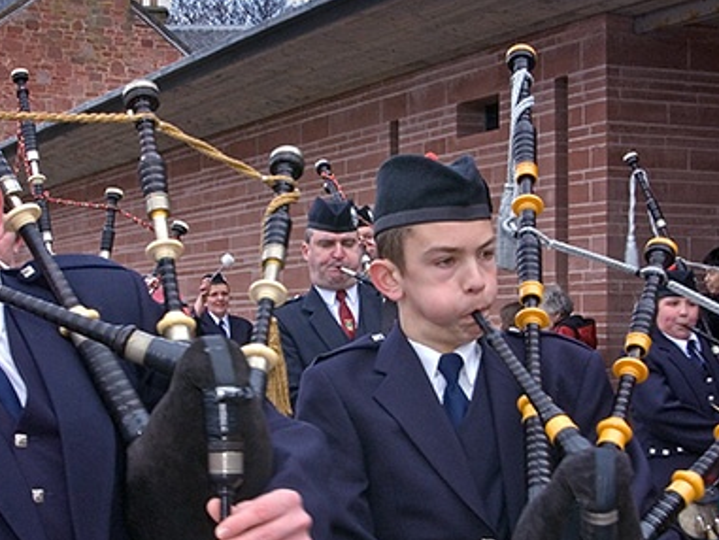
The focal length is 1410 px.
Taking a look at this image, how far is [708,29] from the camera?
25.4 ft

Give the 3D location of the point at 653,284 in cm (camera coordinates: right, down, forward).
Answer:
(52, 3, 249)

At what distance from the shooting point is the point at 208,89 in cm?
1036

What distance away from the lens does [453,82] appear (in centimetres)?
861

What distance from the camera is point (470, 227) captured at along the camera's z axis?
8.39 ft

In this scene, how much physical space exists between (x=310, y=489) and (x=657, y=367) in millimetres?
4199

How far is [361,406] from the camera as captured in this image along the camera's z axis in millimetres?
2537

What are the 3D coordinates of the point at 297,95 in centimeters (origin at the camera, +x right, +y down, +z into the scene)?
(-45, -125, 1015)

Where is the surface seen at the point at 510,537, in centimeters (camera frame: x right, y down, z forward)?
(26, 46, 242)

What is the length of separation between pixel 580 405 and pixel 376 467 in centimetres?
38

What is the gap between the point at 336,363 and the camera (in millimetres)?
2651

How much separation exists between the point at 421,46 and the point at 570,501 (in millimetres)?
6679

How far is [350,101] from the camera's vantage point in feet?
32.0

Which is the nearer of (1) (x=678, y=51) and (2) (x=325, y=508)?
(2) (x=325, y=508)

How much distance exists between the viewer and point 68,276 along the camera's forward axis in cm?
218

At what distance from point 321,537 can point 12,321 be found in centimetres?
59

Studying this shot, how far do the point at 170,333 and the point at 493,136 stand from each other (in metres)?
6.41

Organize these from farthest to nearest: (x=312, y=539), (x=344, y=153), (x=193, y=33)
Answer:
1. (x=193, y=33)
2. (x=344, y=153)
3. (x=312, y=539)

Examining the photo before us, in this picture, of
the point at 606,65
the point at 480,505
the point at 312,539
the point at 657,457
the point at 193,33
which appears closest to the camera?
the point at 312,539

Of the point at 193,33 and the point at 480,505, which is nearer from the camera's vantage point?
the point at 480,505

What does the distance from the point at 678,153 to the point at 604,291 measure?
2.93 ft

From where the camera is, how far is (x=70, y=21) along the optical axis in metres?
24.1

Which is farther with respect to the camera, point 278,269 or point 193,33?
point 193,33
